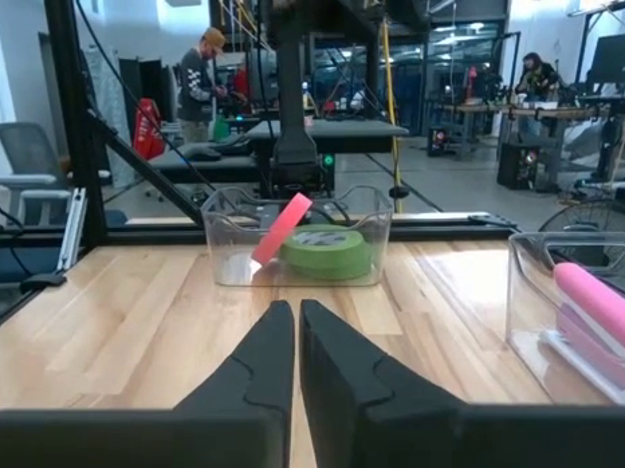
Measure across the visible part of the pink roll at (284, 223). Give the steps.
Physical size ≈ 10.8 cm
Edge pixels: (258, 261), (304, 196)
Size in pixels = √((304 - 258)² + (261 - 196)²) = 80 px
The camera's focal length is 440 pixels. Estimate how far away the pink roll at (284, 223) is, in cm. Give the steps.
Distance = focal length · physical size / size in pixels = 440 · 10.8 / 80 = 59.4 cm
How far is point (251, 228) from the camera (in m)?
0.630
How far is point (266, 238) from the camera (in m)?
0.570
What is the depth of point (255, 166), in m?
1.270
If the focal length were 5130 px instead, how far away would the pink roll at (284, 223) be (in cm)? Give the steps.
Distance = focal length · physical size / size in pixels = 5130 · 10.8 / 80 = 692.6 cm
